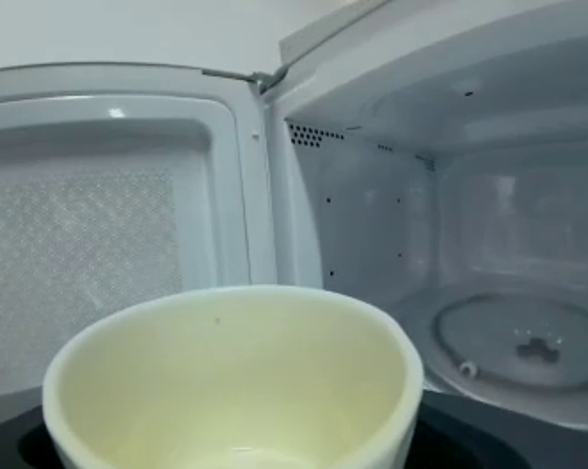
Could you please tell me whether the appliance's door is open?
Yes, the appliance's door is open.
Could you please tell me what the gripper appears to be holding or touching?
A cream-white bowl
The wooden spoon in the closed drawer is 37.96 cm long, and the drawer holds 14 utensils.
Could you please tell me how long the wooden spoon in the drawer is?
37.96 cm
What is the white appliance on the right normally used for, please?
Heating food
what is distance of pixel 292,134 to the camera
From where the picture was taken, pixel 292,134 is about 0.179 m away.
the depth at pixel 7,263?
The photo places pixel 7,263 at a depth of 0.090 m.
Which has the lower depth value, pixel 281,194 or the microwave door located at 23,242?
Of pixel 281,194 and the microwave door located at 23,242, nearest the camera position is the microwave door located at 23,242.
